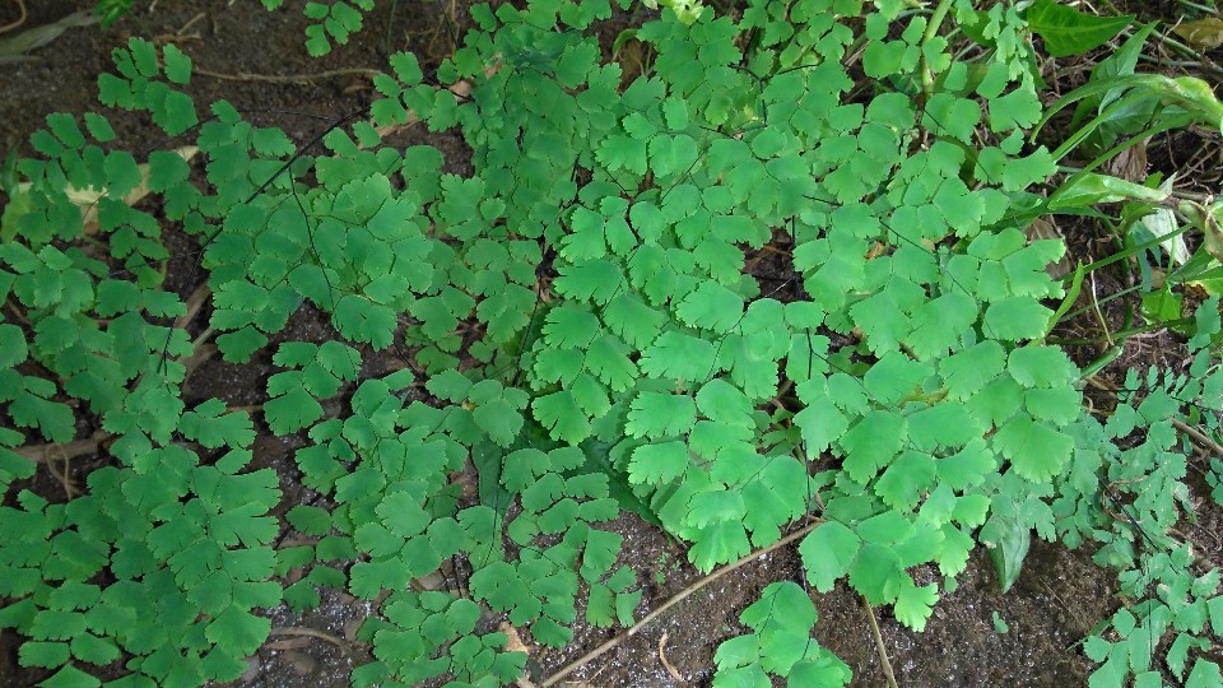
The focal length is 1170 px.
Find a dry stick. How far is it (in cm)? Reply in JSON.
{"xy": [287, 75], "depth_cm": 42.9}
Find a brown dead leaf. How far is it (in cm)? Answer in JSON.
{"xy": [129, 199], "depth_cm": 40.7}
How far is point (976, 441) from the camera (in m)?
0.307
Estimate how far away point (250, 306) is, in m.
0.318
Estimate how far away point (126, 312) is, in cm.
32.7
